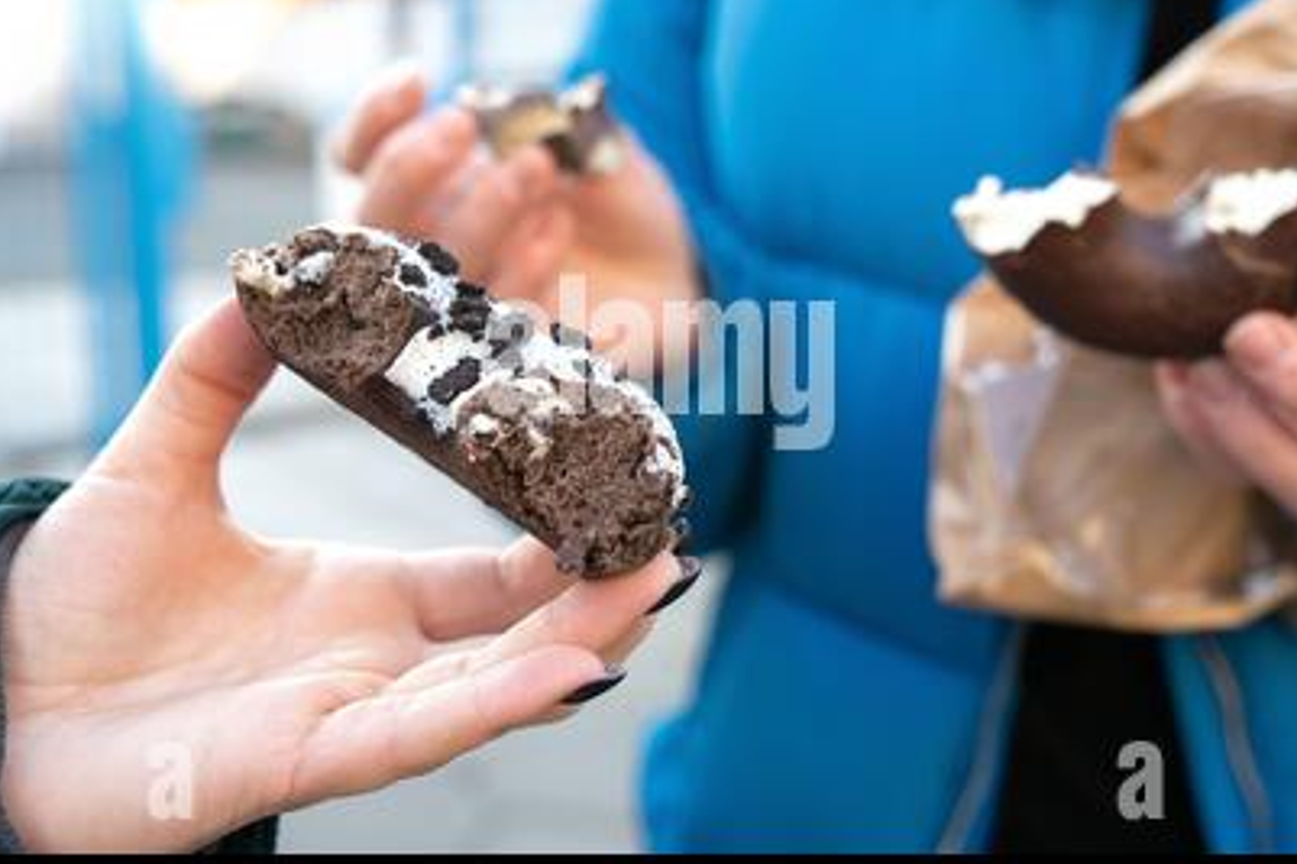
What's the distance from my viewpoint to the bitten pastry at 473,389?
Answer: 44.5 centimetres from the camera.
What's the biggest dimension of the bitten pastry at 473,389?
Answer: Maybe 9.0 centimetres.
